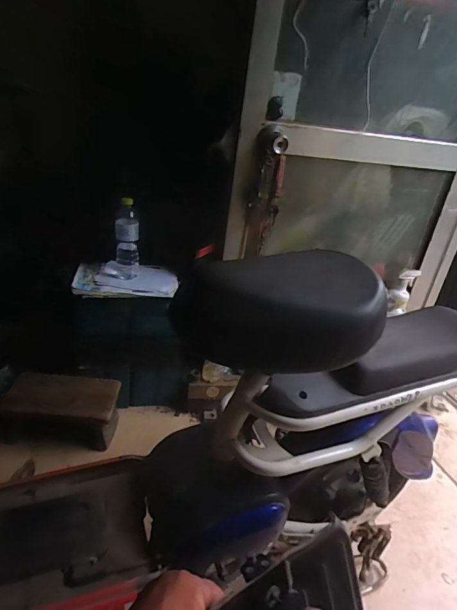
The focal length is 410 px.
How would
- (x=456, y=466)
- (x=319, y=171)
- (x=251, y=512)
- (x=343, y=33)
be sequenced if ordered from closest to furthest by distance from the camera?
1. (x=251, y=512)
2. (x=343, y=33)
3. (x=319, y=171)
4. (x=456, y=466)

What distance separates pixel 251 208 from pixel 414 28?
0.607 meters

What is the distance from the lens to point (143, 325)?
1224 millimetres

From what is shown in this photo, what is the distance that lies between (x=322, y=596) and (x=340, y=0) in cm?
115.9

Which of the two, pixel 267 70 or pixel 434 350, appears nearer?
pixel 434 350

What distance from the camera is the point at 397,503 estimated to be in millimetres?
1117

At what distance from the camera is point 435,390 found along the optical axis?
0.664m

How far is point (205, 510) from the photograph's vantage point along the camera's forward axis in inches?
24.71

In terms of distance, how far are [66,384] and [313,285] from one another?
83.6 cm

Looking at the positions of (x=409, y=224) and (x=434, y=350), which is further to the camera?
(x=409, y=224)

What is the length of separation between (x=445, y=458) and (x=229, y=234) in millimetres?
992

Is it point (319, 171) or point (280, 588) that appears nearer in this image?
point (280, 588)

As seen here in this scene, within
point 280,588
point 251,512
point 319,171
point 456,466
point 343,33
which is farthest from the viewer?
point 456,466

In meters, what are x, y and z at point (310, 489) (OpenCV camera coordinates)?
(0.163, 0.364, 0.801)

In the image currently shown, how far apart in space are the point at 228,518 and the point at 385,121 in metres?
1.075

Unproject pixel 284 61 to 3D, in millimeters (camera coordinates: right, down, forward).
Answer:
(140, -612, 1024)

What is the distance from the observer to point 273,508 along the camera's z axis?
2.157 feet

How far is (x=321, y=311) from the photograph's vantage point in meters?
0.517

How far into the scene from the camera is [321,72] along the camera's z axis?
3.326 ft

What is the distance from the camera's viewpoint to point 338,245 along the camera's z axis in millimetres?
1287

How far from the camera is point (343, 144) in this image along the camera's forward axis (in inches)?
44.48

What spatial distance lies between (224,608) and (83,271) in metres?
1.030

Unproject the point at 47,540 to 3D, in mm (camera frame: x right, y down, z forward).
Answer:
(-280, 363, 626)
